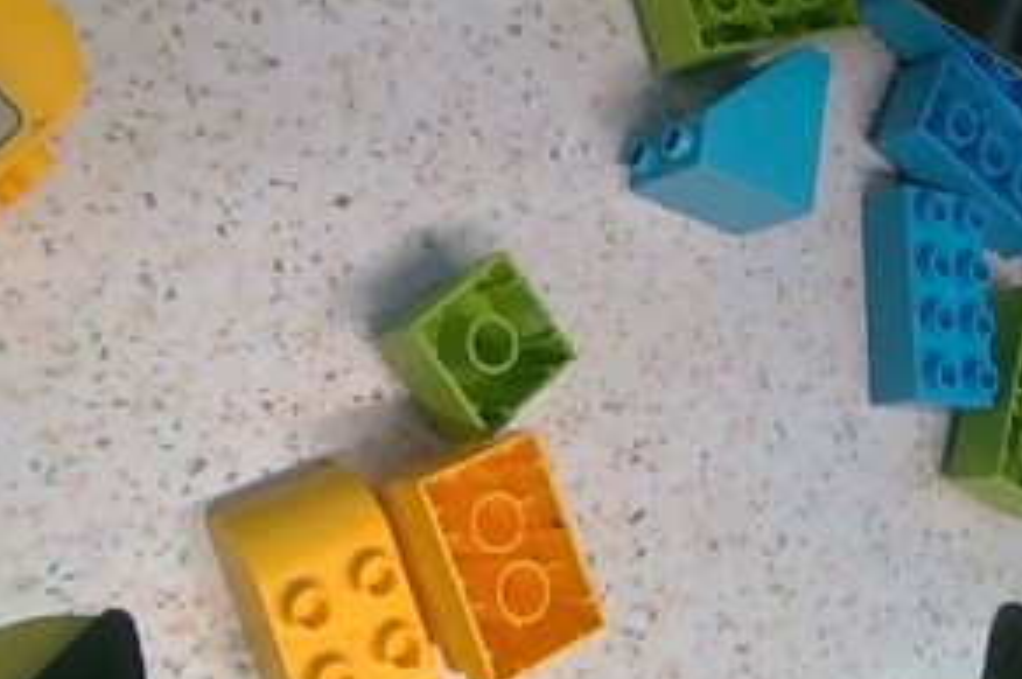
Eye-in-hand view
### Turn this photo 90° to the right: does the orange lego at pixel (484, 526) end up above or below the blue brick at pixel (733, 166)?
above

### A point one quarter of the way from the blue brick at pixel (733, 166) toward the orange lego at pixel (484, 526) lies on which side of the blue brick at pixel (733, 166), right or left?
left

